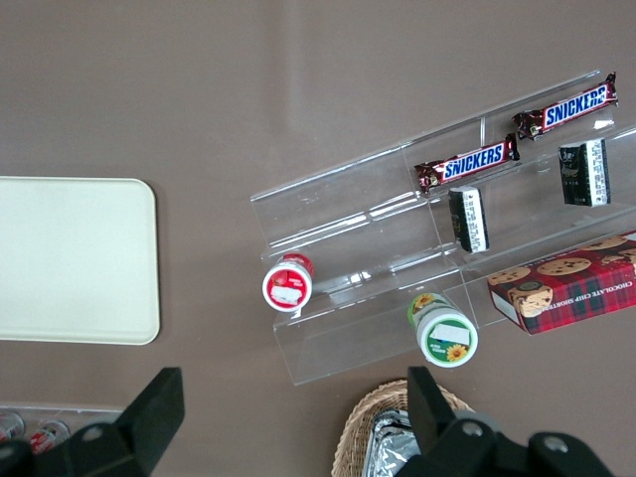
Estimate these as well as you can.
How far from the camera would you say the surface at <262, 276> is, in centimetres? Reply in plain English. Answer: Around 59.5cm.
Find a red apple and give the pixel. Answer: I can't find the red apple in this picture.
